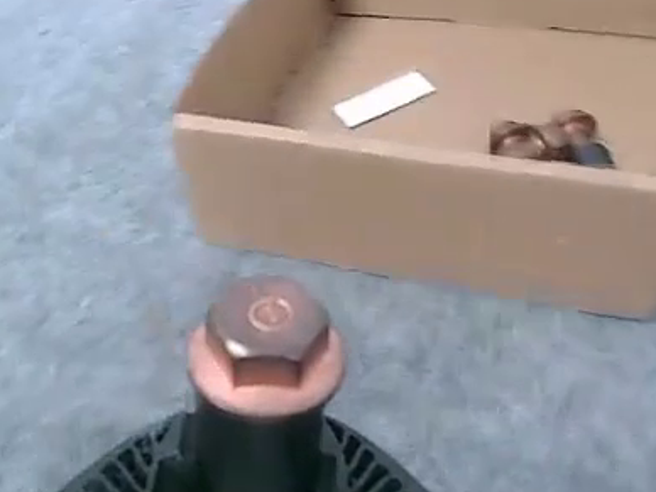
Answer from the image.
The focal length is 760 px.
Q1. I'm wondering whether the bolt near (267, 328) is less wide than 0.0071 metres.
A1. Nope.

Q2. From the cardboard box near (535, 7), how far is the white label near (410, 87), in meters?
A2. 0.081

